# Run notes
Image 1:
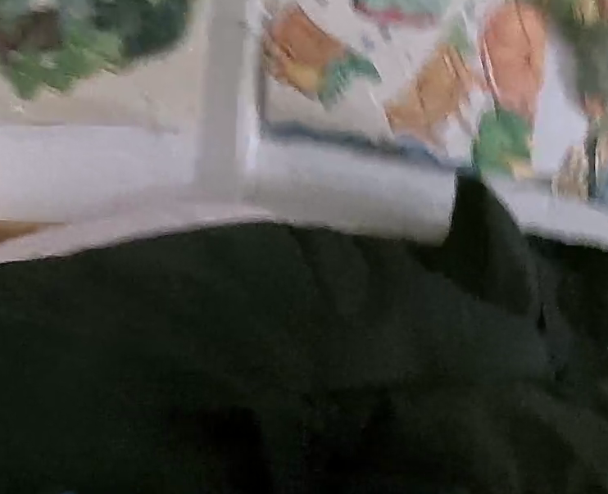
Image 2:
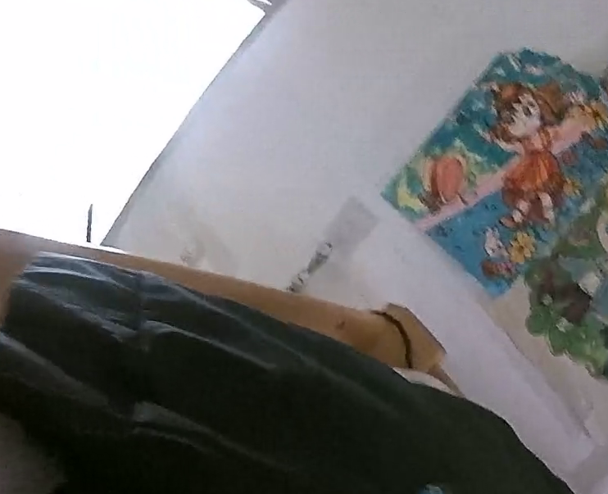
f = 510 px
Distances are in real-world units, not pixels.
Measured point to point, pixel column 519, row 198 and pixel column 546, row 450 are 360 mm apart.
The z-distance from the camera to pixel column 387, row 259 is 779 mm.
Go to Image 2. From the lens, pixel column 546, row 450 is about 614 mm away.
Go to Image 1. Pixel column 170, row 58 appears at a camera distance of 443 mm.
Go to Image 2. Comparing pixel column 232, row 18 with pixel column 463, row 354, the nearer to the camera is pixel column 463, row 354.
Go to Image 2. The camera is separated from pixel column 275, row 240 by 889 mm.
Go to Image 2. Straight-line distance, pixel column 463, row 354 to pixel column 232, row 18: 812 mm.
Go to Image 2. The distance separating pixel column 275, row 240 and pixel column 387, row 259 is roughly 212 mm.
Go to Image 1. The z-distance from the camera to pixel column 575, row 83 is 450 mm.
